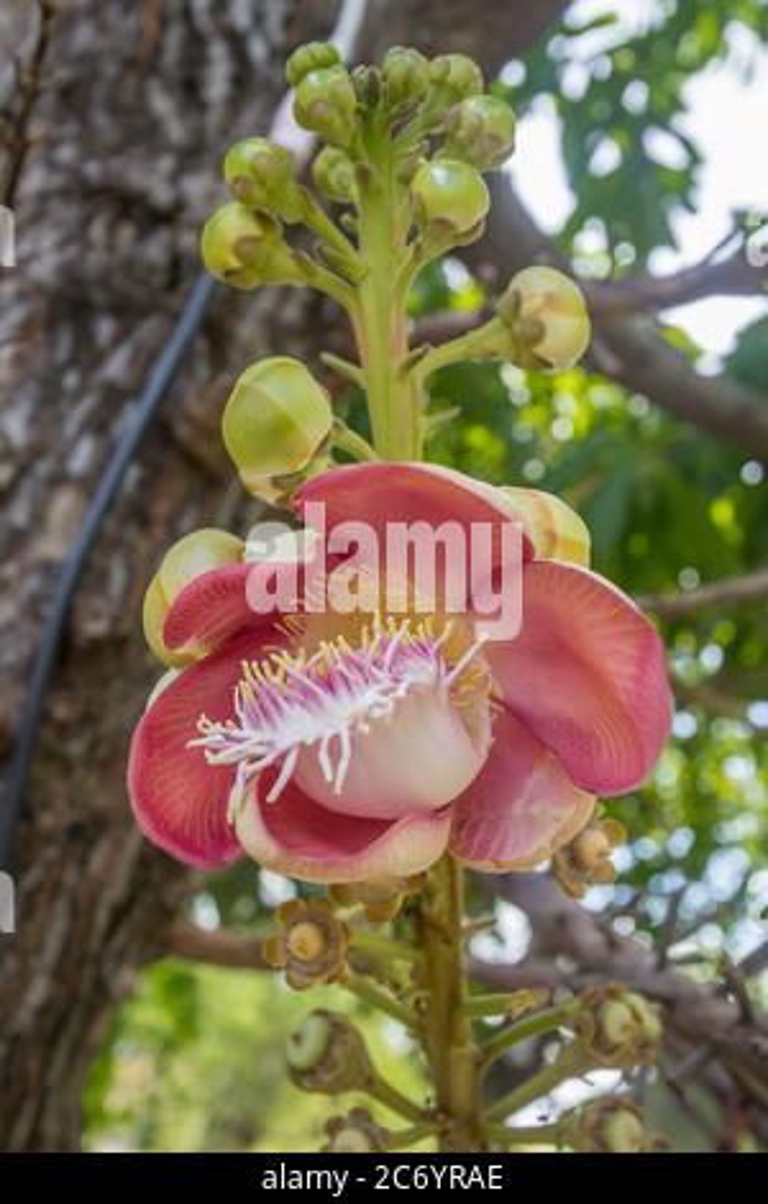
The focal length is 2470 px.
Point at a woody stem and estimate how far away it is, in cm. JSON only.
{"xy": [449, 1010], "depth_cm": 49.3}
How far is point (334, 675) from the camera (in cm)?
45.6
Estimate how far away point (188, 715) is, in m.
0.470
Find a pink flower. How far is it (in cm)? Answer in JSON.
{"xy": [400, 705], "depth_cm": 44.9}
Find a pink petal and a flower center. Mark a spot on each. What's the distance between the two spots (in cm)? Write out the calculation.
Pink petal: at (410, 503), depth ≈ 44.7 cm
Flower center: at (362, 721), depth ≈ 44.6 cm
Offset in the image plane ≈ 4.0 cm
Depth offset = 44.7 - 44.6 = 0.1 cm
Straight-line distance = √(offset in the image plane² + depth offset²) = √(4.0² + 0.1²) = 4.0 cm
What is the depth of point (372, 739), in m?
0.446
